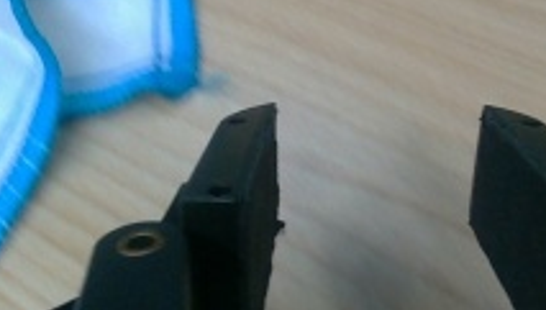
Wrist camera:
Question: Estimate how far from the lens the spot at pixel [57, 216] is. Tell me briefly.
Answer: Roughly 14.3 cm.

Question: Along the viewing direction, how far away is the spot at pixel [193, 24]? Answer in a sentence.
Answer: It's 16.8 cm away.

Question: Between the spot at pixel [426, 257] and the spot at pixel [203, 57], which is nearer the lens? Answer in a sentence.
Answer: The spot at pixel [426, 257] sits closer.

